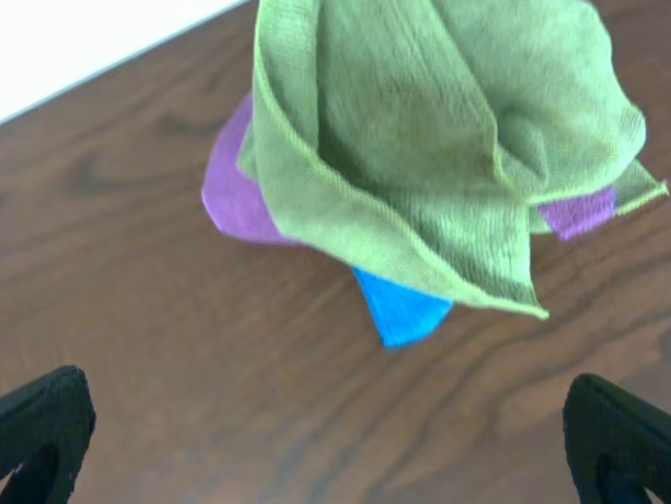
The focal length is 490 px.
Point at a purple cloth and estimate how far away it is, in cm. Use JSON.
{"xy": [575, 215], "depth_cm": 23.7}
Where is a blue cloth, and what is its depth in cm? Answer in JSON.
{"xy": [410, 312], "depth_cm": 28.3}
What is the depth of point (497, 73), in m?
0.217
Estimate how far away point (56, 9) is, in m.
0.335
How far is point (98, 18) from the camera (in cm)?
35.3
